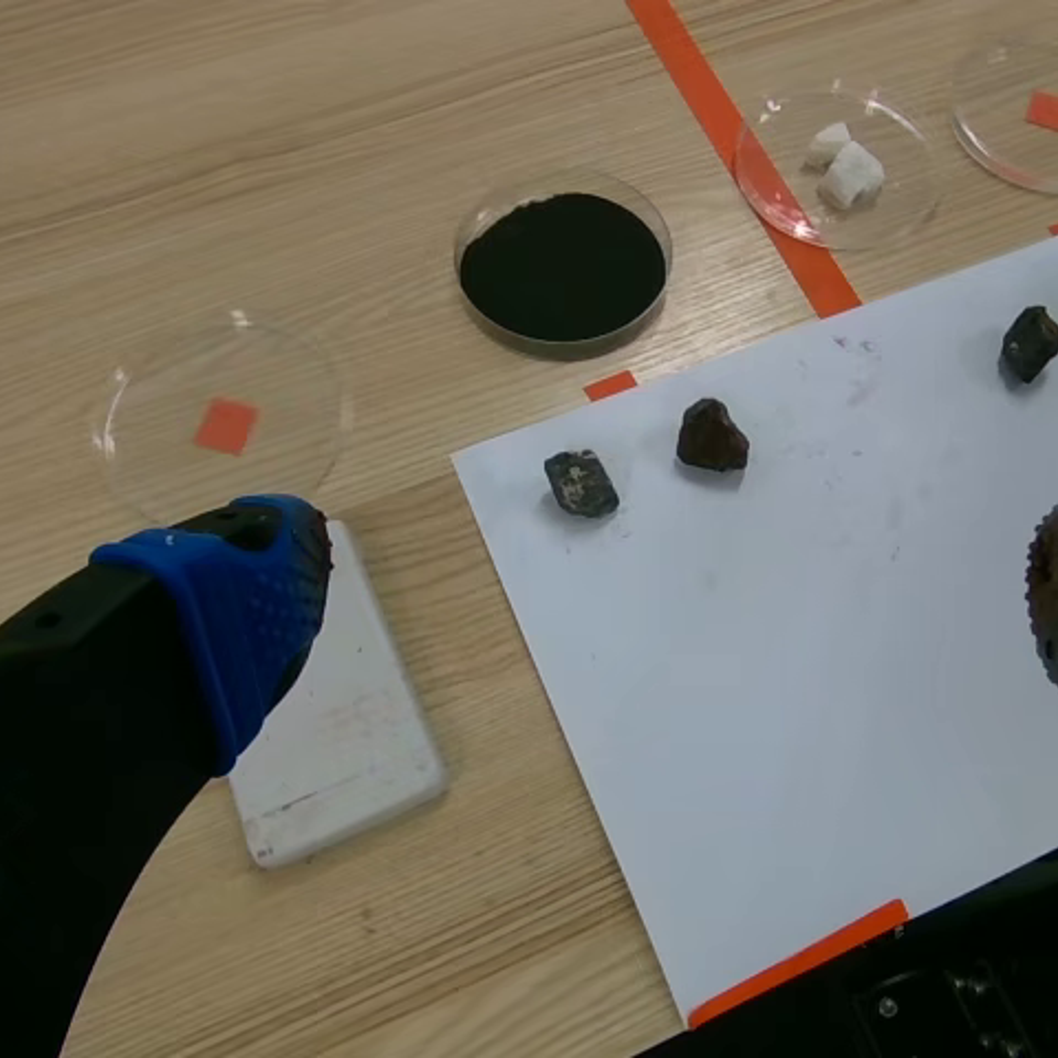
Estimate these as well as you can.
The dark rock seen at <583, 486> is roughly 2.0 cm across.
